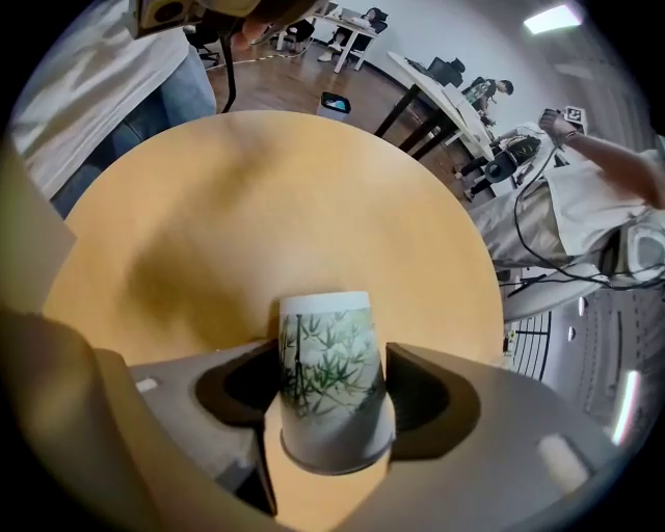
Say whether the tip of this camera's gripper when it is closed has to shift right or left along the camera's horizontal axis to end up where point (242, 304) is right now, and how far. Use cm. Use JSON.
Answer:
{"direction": "left", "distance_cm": 6.2}

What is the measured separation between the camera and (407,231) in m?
0.18

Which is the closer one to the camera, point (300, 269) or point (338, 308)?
point (338, 308)

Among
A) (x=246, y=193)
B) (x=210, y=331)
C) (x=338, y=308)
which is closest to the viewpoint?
(x=338, y=308)

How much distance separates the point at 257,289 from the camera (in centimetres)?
11.3

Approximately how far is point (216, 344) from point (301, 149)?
0.647 feet

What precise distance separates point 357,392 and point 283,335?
48mm

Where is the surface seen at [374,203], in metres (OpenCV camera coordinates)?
(0.045, -0.069, 0.164)

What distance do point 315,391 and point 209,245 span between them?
0.405 feet

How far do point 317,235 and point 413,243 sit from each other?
0.12 meters

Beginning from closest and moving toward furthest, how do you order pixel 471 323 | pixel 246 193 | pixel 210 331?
pixel 210 331 → pixel 246 193 → pixel 471 323

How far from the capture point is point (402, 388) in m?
0.06

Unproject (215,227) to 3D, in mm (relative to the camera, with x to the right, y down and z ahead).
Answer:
(-95, -31, 106)

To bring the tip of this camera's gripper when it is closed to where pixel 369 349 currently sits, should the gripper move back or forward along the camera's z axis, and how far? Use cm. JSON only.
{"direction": "back", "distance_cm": 3.2}

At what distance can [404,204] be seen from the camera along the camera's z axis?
0.18 metres

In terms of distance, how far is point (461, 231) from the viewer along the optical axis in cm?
23.2

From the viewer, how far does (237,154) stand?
0.12 m

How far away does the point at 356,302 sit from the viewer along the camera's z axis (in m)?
0.08

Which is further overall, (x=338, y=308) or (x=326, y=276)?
(x=326, y=276)

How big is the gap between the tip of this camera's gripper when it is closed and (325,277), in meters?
0.05

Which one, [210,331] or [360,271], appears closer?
[210,331]

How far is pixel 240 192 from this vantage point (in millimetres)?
116

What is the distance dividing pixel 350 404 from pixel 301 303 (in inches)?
2.22

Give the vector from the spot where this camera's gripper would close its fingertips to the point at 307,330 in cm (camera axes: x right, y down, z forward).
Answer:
(-0.6, -2.2, -3.6)

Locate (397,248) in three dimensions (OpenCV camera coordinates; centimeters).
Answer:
(7.1, -1.8, 16.7)

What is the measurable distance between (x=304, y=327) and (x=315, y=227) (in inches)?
3.59

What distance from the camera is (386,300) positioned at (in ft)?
0.50
